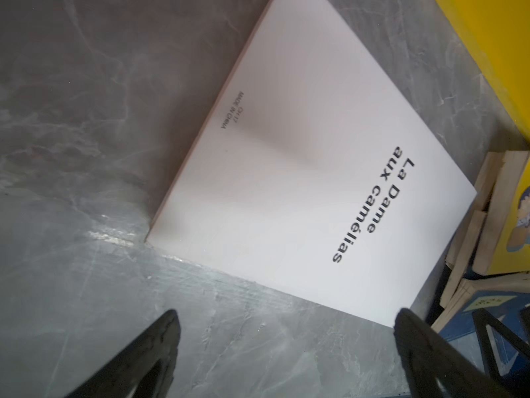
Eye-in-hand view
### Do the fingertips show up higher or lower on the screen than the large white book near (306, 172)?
lower

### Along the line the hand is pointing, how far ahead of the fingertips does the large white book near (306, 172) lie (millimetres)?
88

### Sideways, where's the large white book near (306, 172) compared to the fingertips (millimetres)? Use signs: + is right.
14

